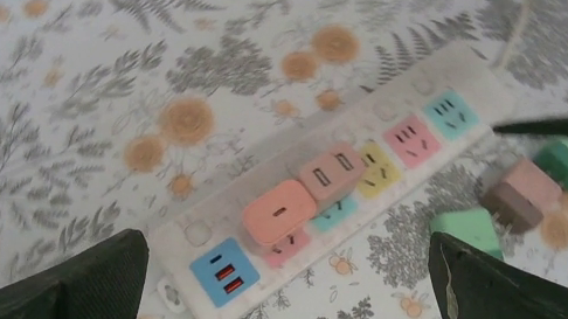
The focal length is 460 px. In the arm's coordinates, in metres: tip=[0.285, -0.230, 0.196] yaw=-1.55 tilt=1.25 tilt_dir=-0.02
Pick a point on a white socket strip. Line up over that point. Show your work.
White socket strip: at (205, 297)
Where the gripper would land: (257, 301)
Error right in the picture ≈ -0.034 m
Error up in the picture ≈ 0.002 m
Picture right, in the arm's axes = (cos(yaw), sin(yaw)) = (cos(-1.55), sin(-1.55)) = (0.021, -1.000)
Picture up, in the arm's axes = (-sin(yaw), cos(yaw)) = (1.000, 0.021)
Move = error right × picture right + error up × picture up = -0.034 × (0.021, -1.000) + 0.002 × (1.000, 0.021) = (0.001, 0.034) m
New position = tip + move = (0.285, -0.230) + (0.001, 0.034) = (0.286, -0.196) m
Distance to move = √(0.001² + 0.034²) = 0.034 m
Already lined up (within 0.02 m)? 0.034 ≥ 0.02, so no
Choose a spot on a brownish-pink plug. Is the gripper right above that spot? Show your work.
Brownish-pink plug: at (330, 173)
Where the gripper would land: (257, 301)
Error right in the picture ≈ 0.039 m
Error up in the picture ≈ 0.071 m
Picture right, in the arm's axes = (cos(yaw), sin(yaw)) = (cos(-1.55), sin(-1.55)) = (0.021, -1.000)
Picture up, in the arm's axes = (-sin(yaw), cos(yaw)) = (1.000, 0.021)
Move = error right × picture right + error up × picture up = 0.039 × (0.021, -1.000) + 0.071 × (1.000, 0.021) = (0.072, -0.038) m
New position = tip + move = (0.285, -0.230) + (0.072, -0.038) = (0.357, -0.268) m
Distance to move = √(0.072² + (-0.038)²) = 0.081 m
Lined up (within 0.02 m)? 0.081 ≥ 0.02, so no
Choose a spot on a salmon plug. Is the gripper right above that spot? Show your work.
Salmon plug: at (277, 214)
Where the gripper would land: (257, 301)
Error right in the picture ≈ 0.008 m
Error up in the picture ≈ 0.045 m
Picture right, in the arm's axes = (cos(yaw), sin(yaw)) = (cos(-1.55), sin(-1.55)) = (0.021, -1.000)
Picture up, in the arm's axes = (-sin(yaw), cos(yaw)) = (1.000, 0.021)
Move = error right × picture right + error up × picture up = 0.008 × (0.021, -1.000) + 0.045 × (1.000, 0.021) = (0.045, -0.007) m
New position = tip + move = (0.285, -0.230) + (0.045, -0.007) = (0.330, -0.237) m
Distance to move = √(0.045² + (-0.007)²) = 0.046 m
Lined up (within 0.02 m)? 0.046 ≥ 0.02, so no
